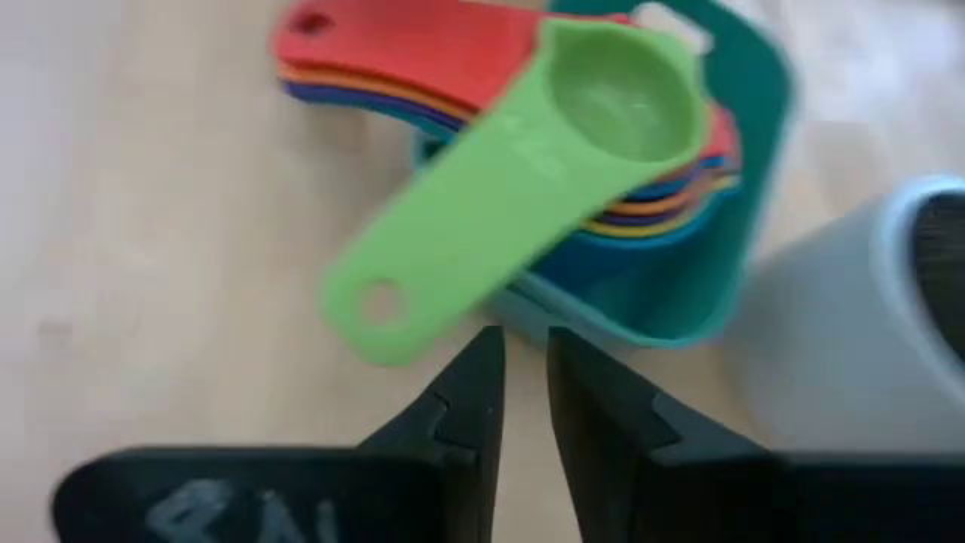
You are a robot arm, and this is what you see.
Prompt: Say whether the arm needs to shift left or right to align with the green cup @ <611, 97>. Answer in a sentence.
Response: The green cup @ <611, 97> is positioned to the gripper's right.

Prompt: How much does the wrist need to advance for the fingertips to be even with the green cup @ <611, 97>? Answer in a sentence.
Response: Ignoring sideways offset, the green cup @ <611, 97> is ahead of the fingertips along the tool axis by 4.8 cm.

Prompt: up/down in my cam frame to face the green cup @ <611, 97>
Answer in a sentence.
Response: To aim directly at the green cup @ <611, 97>, the end effector must shift, in its own camera frame, up.

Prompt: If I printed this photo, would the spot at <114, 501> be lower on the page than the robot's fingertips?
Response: Yes.

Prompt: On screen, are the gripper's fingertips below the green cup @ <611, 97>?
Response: Yes.

